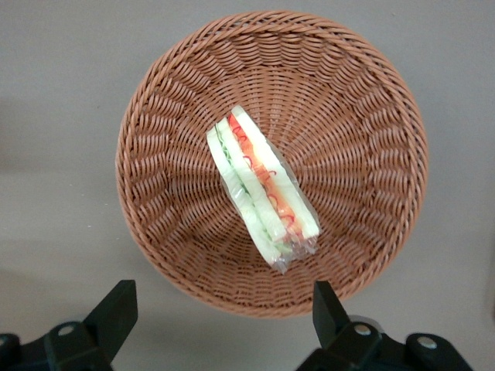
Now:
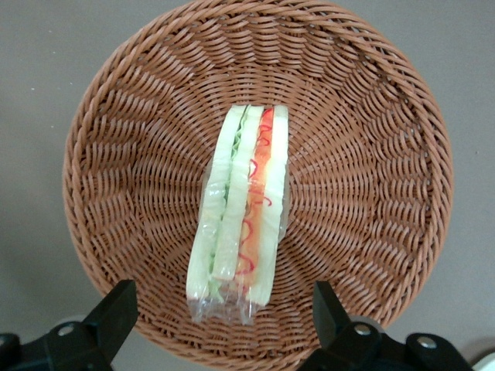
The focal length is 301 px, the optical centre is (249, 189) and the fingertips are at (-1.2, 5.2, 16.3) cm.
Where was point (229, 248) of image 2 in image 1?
[269, 218]
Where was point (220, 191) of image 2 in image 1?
[240, 190]
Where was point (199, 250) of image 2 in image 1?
[255, 233]
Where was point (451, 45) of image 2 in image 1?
out of view
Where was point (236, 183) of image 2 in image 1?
[245, 178]
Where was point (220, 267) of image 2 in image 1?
[273, 232]
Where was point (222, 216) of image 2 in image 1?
[253, 204]
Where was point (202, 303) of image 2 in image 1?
[280, 260]
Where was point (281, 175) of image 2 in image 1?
[271, 154]
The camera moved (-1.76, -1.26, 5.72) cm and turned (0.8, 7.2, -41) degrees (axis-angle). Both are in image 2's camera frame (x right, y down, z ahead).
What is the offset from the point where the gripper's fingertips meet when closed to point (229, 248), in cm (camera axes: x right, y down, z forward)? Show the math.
Same point in image 1: (269, 218)
Lens distortion: small
Without the rotation = (269, 218) rotated by (-0.8, -7.2, 41) degrees = (209, 215)
Parallax in y = 215 - 248 = -33 px
Pixels from centre = 215 - 189 = 26 px
Depth = (focal length · move down - pixels from centre · move ahead) / parallax = (301 · (-1.26) - 26 · 5.72) / (-33) = (-379.26 - 148.72) / (-33) = -527.98 / (-33) = 16.0 cm
Right of the camera = (x - centre x) · depth / focal length = (229 - 249) · 16.0 / 301 = -1.1 cm
Down from the camera = (y - centre y) · depth / focal length = (248 - 189) · 16.0 / 301 = 3.1 cm
Offset = (right, down, depth) - fingertips = (-1.1, 3.1, 16.0) - (-1.2, 5.2, 16.3) = (0.1, -2.1, -0.3) cm
Between the fingers? no
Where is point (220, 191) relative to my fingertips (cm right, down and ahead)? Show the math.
Same point in image 1: (240, 190)
Lens distortion: small
Without the rotation = (240, 190) rotated by (-0.8, -7.2, 41) degrees = (205, 175)
Parallax in y = 175 - 191 = -16 px
Pixels from centre = 175 - 189 = -14 px
Depth = (focal length · move down - pixels from centre · move ahead) / parallax = (301 · (-1.26) - (-14) · 5.72) / (-16) = (-379.26 - (-80.08)) / (-16) = -299.18 / (-16) = 18.7 cm
Right of the camera = (x - centre x) · depth / focal length = (220 - 249) · 18.7 / 301 = -1.8 cm
Down from the camera = (y - centre y) · depth / focal length = (191 - 189) · 18.7 / 301 = 0.1 cm
Offset = (right, down, depth) - fingertips = (-1.8, 0.1, 18.7) - (-1.2, 5.2, 16.3) = (-0.6, -5.1, 2.4) cm
Between the fingers? no
